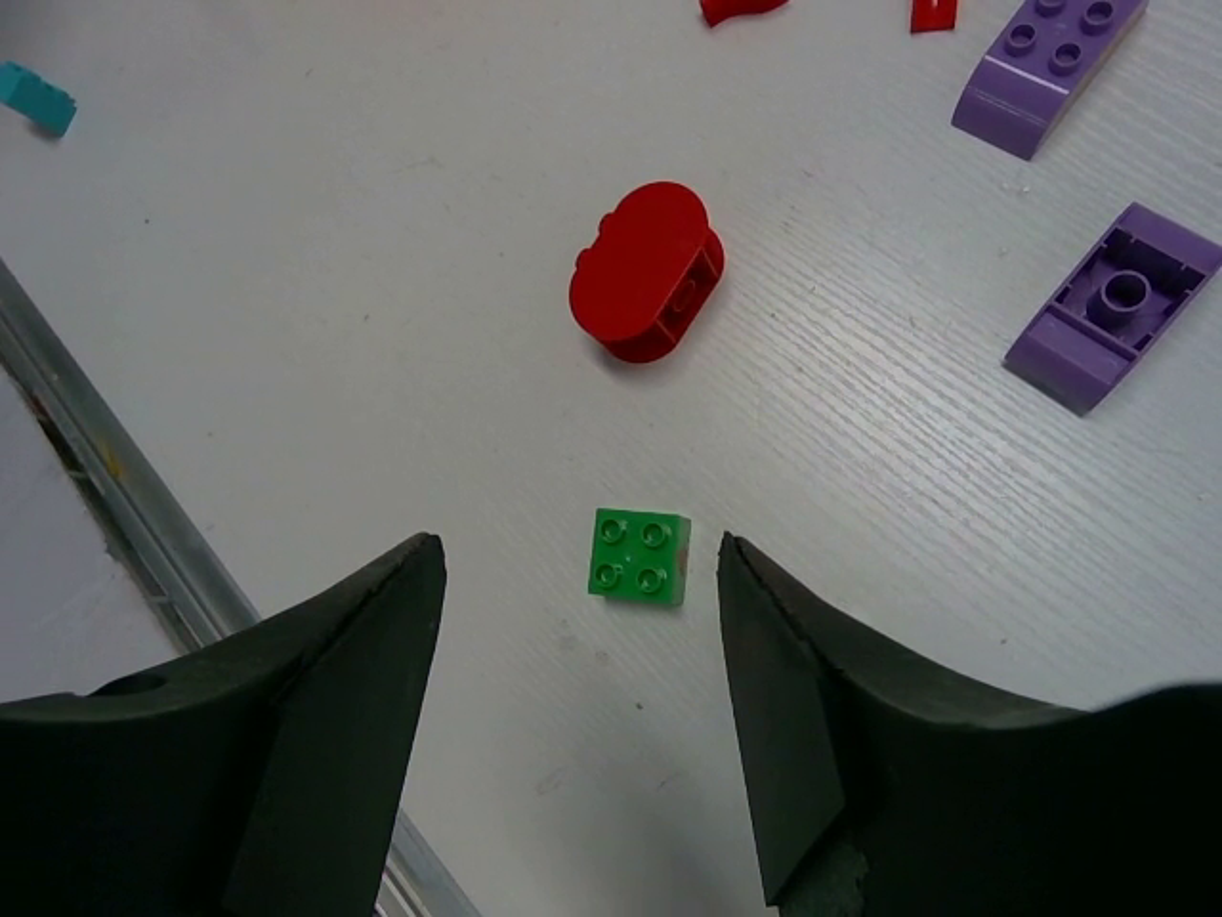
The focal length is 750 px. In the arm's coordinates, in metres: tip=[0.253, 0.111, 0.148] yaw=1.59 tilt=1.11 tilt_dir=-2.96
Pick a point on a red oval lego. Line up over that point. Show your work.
Red oval lego: at (652, 268)
Spot straight below the gripper: (710, 583)
Offset right in the picture ≈ -0.012 m
Offset up in the picture ≈ 0.109 m
Picture right, in the arm's axes = (cos(yaw), sin(yaw)) = (cos(1.59), sin(1.59)) = (-0.019, 1.000)
Picture up, in the arm's axes = (-sin(yaw), cos(yaw)) = (-1.000, -0.019)
Move = offset right · picture right + offset up · picture up = -0.012 · (-0.019, 1.000) + 0.109 · (-1.000, -0.019) = (-0.109, -0.014) m
Goal = tip + move = (0.253, 0.111) + (-0.109, -0.014) = (0.144, 0.097) m
Length of the move = √((-0.109)² + (-0.014)²) = 0.110 m
Lined up before the move (within 0.02 m)? 0.110 ≥ 0.02, so no
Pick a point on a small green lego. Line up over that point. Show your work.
Small green lego: at (638, 558)
Spot straight below the gripper: (710, 583)
Offset right in the picture ≈ -0.022 m
Offset up in the picture ≈ 0.007 m
Picture right, in the arm's axes = (cos(yaw), sin(yaw)) = (cos(1.59), sin(1.59)) = (-0.019, 1.000)
Picture up, in the arm's axes = (-sin(yaw), cos(yaw)) = (-1.000, -0.019)
Move = offset right · picture right + offset up · picture up = -0.022 · (-0.019, 1.000) + 0.007 · (-1.000, -0.019) = (-0.007, -0.022) m
Goal = tip + move = (0.253, 0.111) + (-0.007, -0.022) = (0.246, 0.089) m
Length of the move = √((-0.007)² + (-0.022)²) = 0.023 m
Lined up before the move (within 0.02 m)? 0.023 ≥ 0.02, so no
